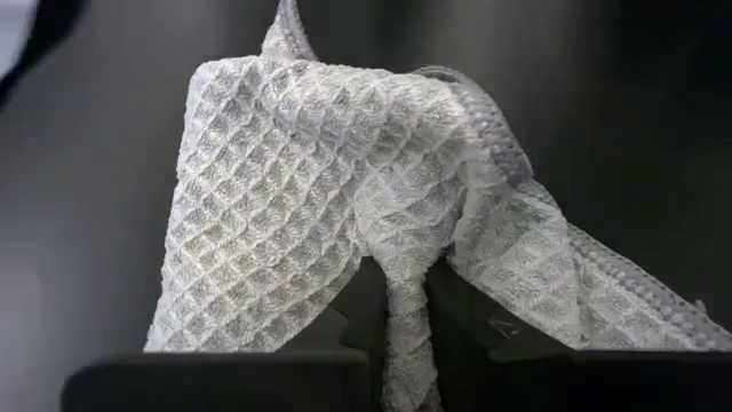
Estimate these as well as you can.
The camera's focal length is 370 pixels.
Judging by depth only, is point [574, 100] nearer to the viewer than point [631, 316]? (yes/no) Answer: no
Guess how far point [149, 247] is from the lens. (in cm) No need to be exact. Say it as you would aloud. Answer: ten centimetres
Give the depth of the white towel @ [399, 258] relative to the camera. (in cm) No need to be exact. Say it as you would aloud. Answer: nine centimetres
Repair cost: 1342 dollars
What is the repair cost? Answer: The repair cost is 1342 dollars.
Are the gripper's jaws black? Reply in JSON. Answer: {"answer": "yes"}
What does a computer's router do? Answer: A router passes data between networks, such as a home network and the internet.
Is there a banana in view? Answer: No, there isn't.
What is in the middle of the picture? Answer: A textured cloth
